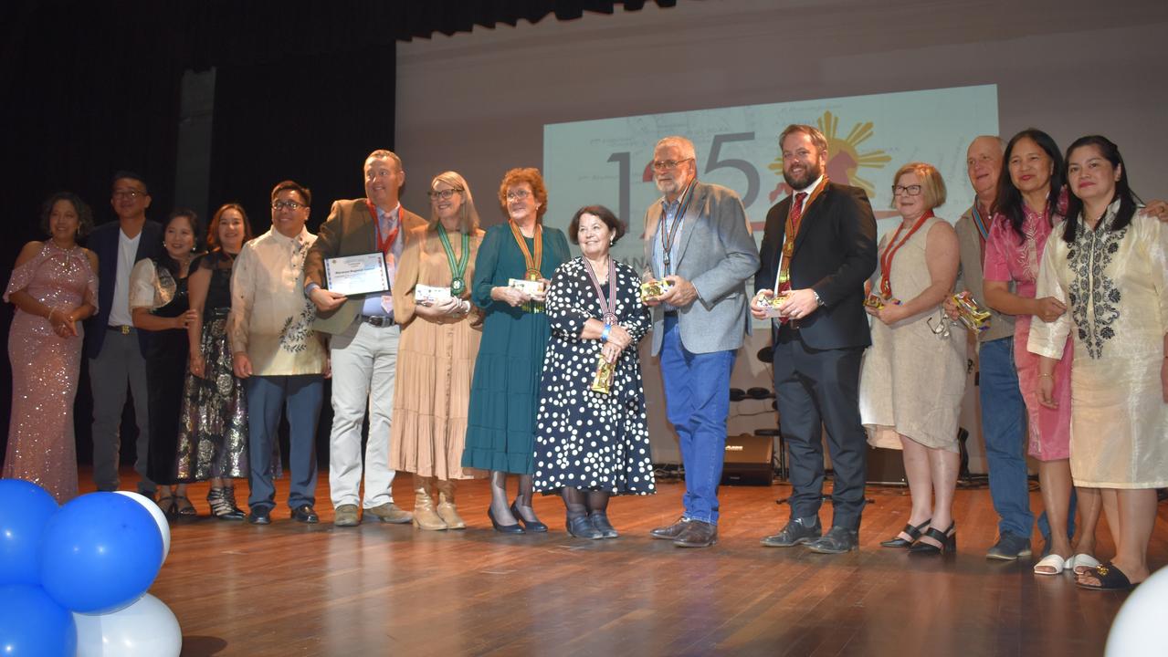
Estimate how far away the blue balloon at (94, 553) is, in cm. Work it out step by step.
Opposite edges: (40, 555), (166, 555)
Real span ≈ 22.9 cm
Span in pixels = 166 - 40 = 126 px
Focal length ≈ 960 px
Distance from the camera = focal length * real span / span in pixels = 960 * 22.9 / 126 = 174.5 cm
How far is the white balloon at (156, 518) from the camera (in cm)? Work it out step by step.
Opposite edges: (115, 491), (162, 564)
Real span ≈ 18.5 cm
Span in pixels = sqrt((162 - 115)^2 + (564 - 491)^2) = 87 px
Distance from the camera = focal length * real span / span in pixels = 960 * 18.5 / 87 = 204.1 cm
